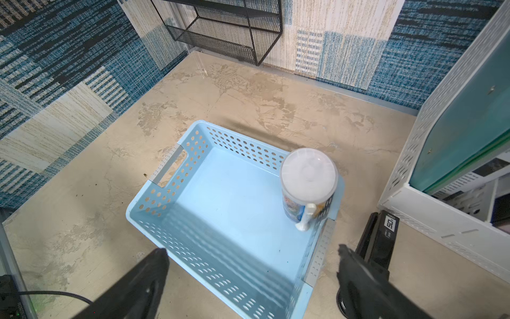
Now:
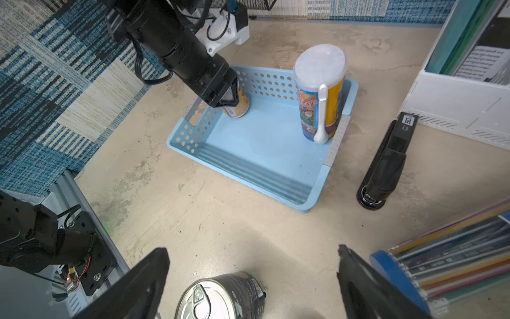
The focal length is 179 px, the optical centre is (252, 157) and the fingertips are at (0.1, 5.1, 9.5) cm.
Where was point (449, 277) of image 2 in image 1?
out of view
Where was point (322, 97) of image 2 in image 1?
[309, 212]
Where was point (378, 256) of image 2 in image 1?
out of view
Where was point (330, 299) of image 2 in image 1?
out of view
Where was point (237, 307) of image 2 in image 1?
out of view
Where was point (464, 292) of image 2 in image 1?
out of view
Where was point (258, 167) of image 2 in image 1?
[232, 245]
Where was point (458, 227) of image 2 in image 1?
out of view
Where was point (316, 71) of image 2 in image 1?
[304, 181]
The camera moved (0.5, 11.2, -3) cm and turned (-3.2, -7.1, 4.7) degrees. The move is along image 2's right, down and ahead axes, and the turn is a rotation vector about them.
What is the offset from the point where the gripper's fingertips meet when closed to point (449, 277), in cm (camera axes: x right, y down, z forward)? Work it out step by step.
Same point in image 1: out of view, so can't triangulate
Depth by eye ≈ 18.0 cm
Right of the camera ≈ 19.9 cm
Down from the camera ≈ 11.3 cm
Offset = (right, down, depth) - fingertips = (19.9, 11.3, 18.0) - (0.1, 5.1, 9.5) = (19.8, 6.2, 8.5) cm
Between the fingers? no
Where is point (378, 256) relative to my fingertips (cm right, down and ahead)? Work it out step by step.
Same point in image 1: out of view, so can't triangulate
Depth by eye ≈ 21.0 cm
Right of the camera ≈ 14.8 cm
Down from the camera ≈ 10.8 cm
Offset = (right, down, depth) - fingertips = (14.8, 10.8, 21.0) - (0.1, 5.1, 9.5) = (14.7, 5.7, 11.5) cm
Between the fingers? no
